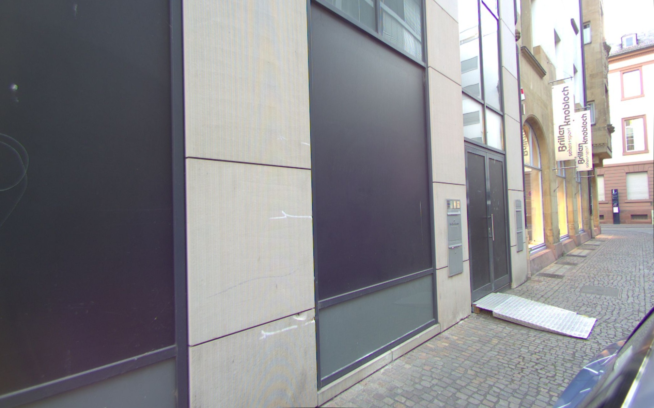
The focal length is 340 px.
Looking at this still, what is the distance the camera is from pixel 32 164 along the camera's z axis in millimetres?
1411

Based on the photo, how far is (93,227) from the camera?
5.17ft

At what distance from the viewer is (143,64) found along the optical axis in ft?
5.80

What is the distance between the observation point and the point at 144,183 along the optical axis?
5.75 ft

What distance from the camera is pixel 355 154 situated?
303 cm

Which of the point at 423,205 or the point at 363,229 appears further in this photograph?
the point at 423,205

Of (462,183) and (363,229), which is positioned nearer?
(363,229)

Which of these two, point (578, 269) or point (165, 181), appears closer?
point (165, 181)

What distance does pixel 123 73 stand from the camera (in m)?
1.70

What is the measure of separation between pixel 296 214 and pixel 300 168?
13.0 inches

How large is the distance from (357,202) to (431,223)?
1.41 meters

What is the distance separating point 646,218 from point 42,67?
3695 cm

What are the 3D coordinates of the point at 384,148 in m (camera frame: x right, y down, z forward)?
(0.61, -0.49, 3.32)

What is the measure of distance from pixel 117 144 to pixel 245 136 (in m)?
0.74

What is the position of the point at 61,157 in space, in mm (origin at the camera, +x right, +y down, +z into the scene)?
(-1172, -182, 1517)

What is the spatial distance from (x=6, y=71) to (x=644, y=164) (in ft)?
122

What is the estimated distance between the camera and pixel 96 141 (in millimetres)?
1620

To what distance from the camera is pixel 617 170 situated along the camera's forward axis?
28059mm

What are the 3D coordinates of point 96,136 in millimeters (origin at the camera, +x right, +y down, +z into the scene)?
(-1068, -290, 1597)

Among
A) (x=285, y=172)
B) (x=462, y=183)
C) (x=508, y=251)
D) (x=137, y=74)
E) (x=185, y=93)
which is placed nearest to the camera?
(x=137, y=74)

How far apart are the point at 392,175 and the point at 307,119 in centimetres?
125

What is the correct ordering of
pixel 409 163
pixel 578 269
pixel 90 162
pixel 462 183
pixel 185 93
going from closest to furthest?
pixel 90 162
pixel 185 93
pixel 409 163
pixel 462 183
pixel 578 269

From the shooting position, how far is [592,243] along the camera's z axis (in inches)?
506
